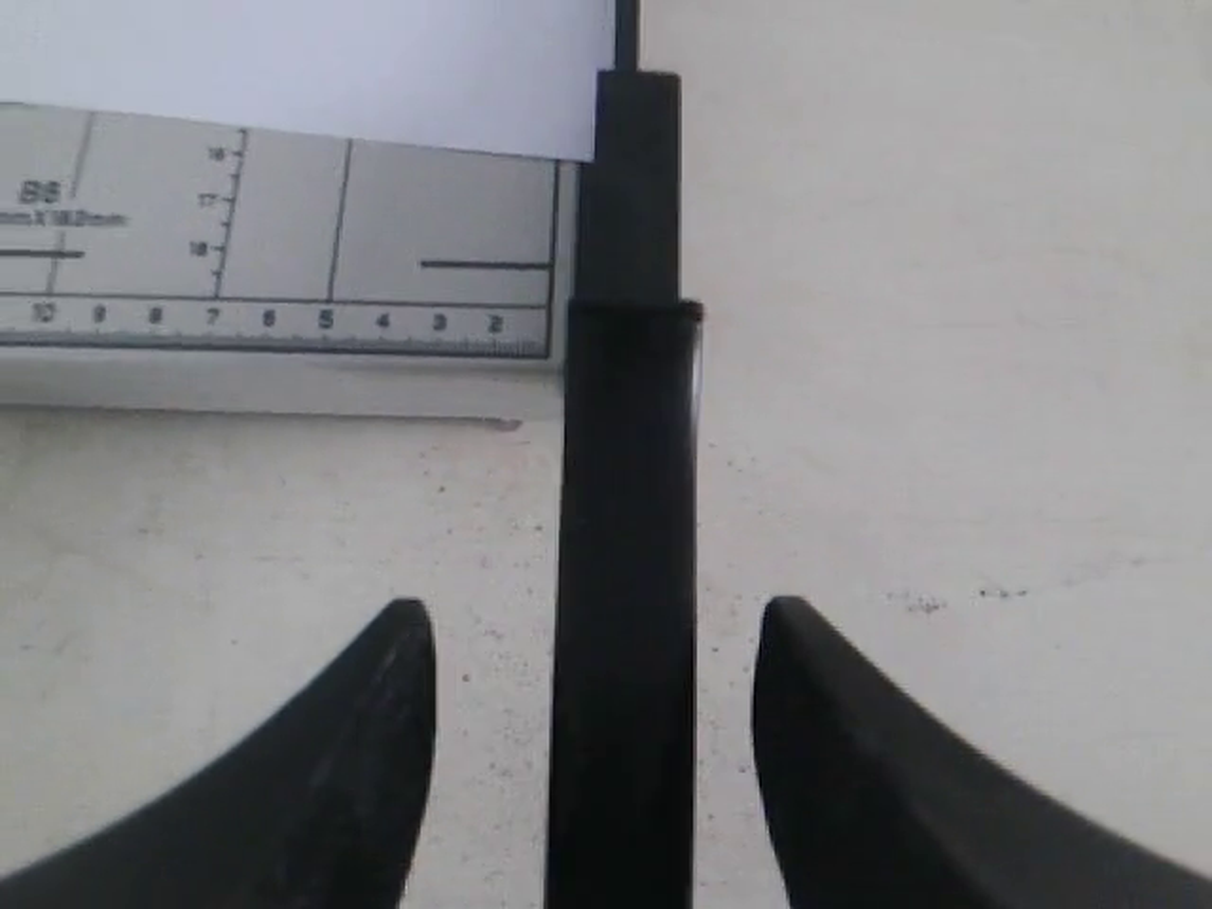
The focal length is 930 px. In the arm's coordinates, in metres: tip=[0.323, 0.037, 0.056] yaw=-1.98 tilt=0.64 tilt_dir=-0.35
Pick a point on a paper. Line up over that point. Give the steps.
Paper: pixel (447, 74)
Spot straight below the gripper: (598, 663)
Offset right in the image ~ -0.033 m
Offset up in the image ~ 0.113 m
Image right, in the arm's axes = (cos(yaw), sin(yaw)) = (cos(-1.98), sin(-1.98)) = (-0.398, -0.917)
Image up, in the arm's axes = (-sin(yaw), cos(yaw)) = (0.917, -0.398)
Move = offset right * image right + offset up * image up = -0.033 * (-0.398, -0.917) + 0.113 * (0.917, -0.398) = (0.117, -0.015) m
Goal = tip + move = (0.323, 0.037) + (0.117, -0.015) = (0.440, 0.022) m
Distance to move = sqrt(0.117**2 + (-0.015)**2) = 0.118 m
Already lined up (within 0.02 m)? 0.118 >= 0.02, so no
